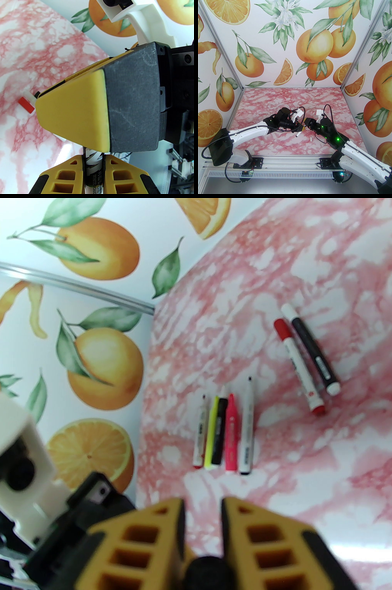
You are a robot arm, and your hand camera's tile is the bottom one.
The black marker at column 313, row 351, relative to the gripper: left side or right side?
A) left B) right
B) right
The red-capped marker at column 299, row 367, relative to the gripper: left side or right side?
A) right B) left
A) right
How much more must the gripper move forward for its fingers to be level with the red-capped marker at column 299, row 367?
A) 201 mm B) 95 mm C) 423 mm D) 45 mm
A) 201 mm
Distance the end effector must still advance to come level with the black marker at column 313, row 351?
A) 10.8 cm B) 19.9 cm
B) 19.9 cm
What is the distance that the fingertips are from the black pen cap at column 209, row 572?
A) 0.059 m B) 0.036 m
B) 0.036 m
